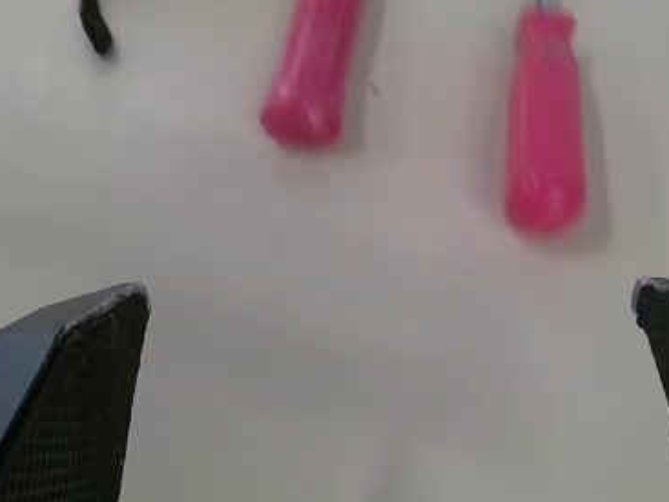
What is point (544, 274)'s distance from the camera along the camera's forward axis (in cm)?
18.0

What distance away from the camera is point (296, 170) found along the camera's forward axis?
201 mm

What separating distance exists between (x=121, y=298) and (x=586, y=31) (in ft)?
0.662

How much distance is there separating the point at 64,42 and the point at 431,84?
119mm

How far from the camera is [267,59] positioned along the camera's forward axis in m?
0.229

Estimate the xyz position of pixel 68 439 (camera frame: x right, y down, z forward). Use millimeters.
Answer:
(-27, 19, 71)

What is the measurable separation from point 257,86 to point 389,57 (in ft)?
0.144

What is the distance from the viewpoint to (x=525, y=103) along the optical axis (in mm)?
200

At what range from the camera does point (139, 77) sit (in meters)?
0.222

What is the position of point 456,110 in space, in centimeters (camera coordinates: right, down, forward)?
(3.7, -4.3, 21.7)

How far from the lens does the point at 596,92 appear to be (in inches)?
8.74

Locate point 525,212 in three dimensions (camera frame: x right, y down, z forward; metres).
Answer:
(0.048, -0.010, 0.180)

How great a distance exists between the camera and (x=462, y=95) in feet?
0.726

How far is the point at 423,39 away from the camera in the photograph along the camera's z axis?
9.31 inches

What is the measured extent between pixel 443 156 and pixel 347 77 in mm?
42

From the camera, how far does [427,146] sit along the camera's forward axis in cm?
20.8

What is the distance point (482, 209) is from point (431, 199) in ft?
0.046

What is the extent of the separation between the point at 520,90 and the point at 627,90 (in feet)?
0.143
